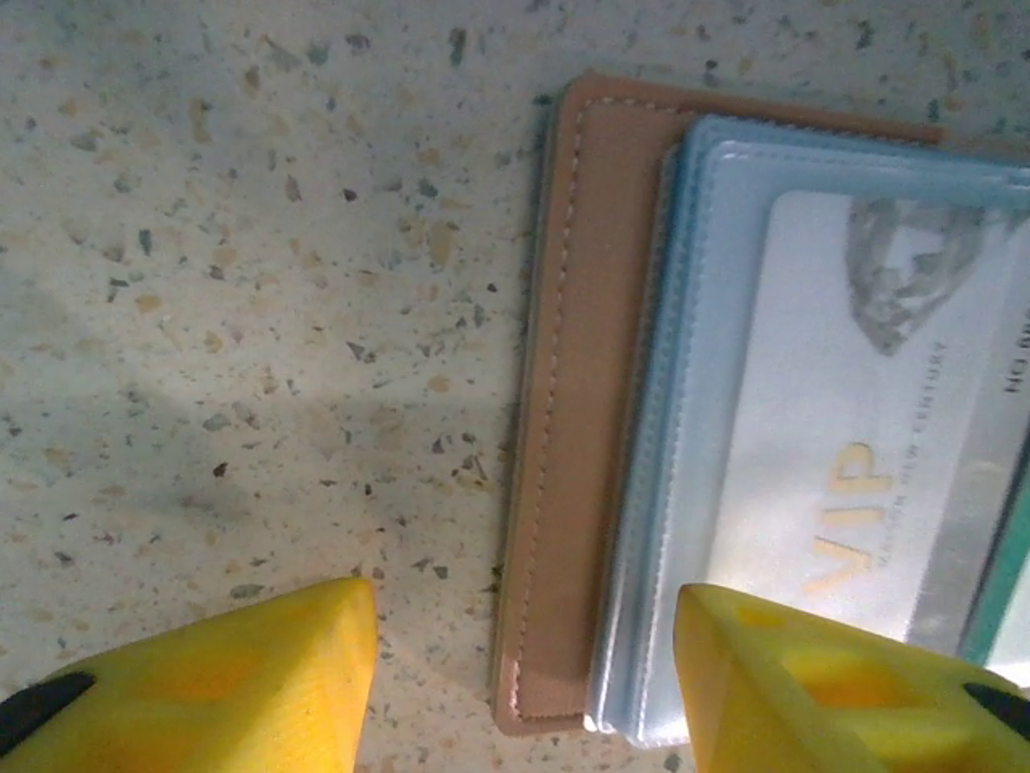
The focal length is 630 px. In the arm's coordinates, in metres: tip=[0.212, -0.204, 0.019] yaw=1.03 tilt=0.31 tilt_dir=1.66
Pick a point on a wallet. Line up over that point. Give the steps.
Wallet: pixel (617, 128)
Where the gripper would land: (510, 582)
Offset right in the picture ≈ 0.016 m
Offset up in the picture ≈ 0.069 m
Picture right, in the arm's axes = (cos(yaw), sin(yaw)) = (cos(1.03), sin(1.03)) = (0.515, 0.857)
Picture up, in the arm's axes = (-sin(yaw), cos(yaw)) = (-0.857, 0.515)
Move = offset right · picture right + offset up · picture up = 0.016 · (0.515, 0.857) + 0.069 · (-0.857, 0.515) = (-0.051, 0.049) m
New position = tip + move = (0.212, -0.204) + (-0.051, 0.049) = (0.161, -0.155) m
Distance to move = √((-0.051)² + 0.049²) = 0.071 m
Lined up to begin with (within 0.02 m)? 0.071 ≥ 0.02, so no
